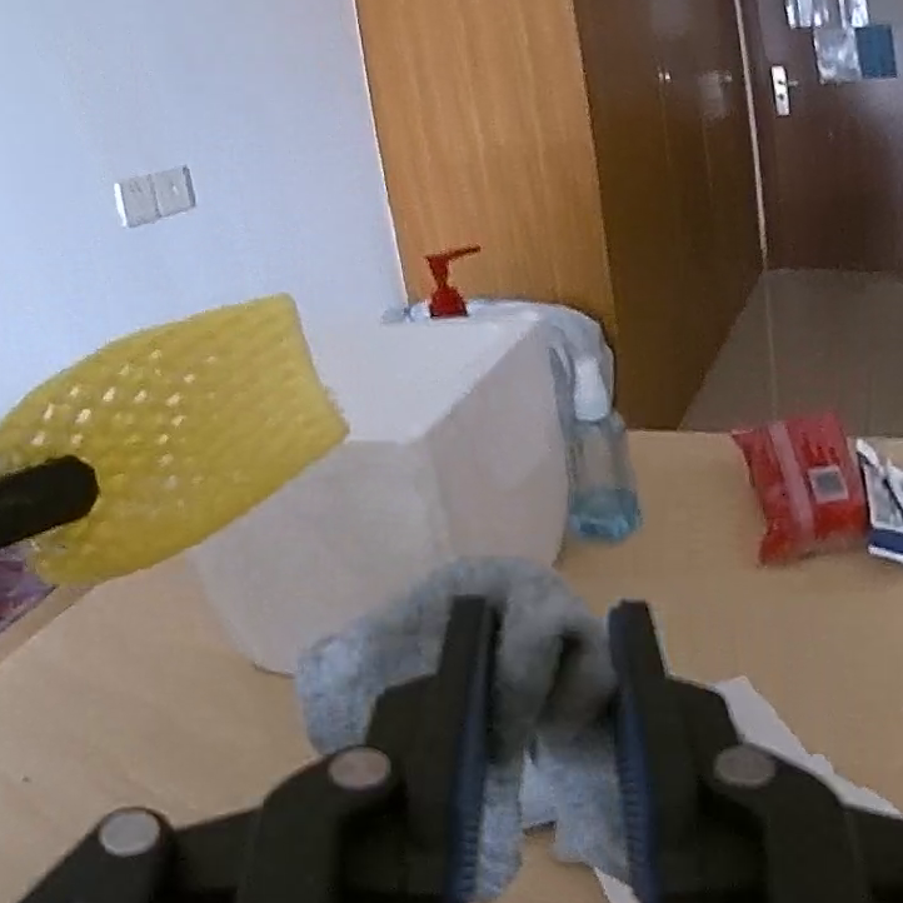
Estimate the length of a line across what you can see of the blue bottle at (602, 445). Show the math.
True size ≈ 11.5 cm
Edge pixels: (601, 371), (605, 540)
Size in pixels = √((605 - 601)² + (540 - 371)²) = 169 px
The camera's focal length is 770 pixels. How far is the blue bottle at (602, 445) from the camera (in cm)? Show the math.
Depth = focal length · true size / size in pixels = 770 · 11.5 / 169 = 52.4 cm
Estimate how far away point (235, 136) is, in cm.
142.7
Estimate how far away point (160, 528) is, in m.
0.205
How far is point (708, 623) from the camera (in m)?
0.422
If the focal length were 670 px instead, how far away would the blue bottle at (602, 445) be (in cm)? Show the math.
Depth = focal length · true size / size in pixels = 670 · 11.5 / 169 = 45.6 cm
